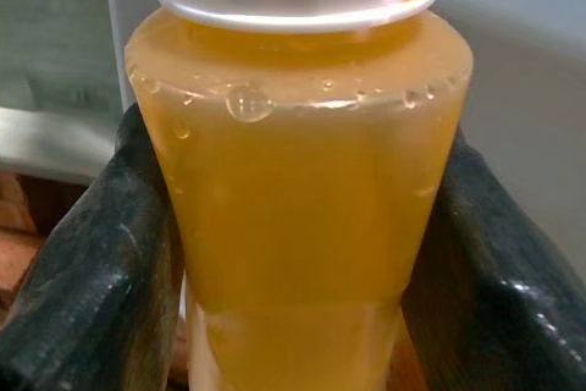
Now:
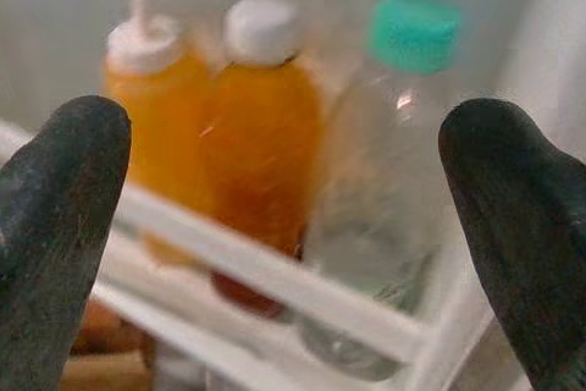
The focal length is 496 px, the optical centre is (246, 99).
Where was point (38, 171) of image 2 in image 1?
on the gripper
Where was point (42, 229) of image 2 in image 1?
on the gripper
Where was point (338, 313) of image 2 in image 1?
out of view
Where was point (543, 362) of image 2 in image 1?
on the gripper
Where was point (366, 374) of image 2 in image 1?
out of view
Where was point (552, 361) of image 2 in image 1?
on the gripper
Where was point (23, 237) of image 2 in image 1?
on the gripper
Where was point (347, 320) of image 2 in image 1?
out of view
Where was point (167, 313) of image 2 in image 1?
out of view
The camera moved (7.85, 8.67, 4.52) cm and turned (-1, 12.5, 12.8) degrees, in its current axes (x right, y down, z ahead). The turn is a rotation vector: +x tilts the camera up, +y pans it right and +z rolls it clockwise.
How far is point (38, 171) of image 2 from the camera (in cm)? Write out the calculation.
In image 1: it moves with the camera, so can't triangulate
Estimated depth ≈ 7.1 cm
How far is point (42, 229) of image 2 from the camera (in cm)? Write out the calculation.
In image 1: it moves with the camera, so can't triangulate
Estimated depth ≈ 6.5 cm
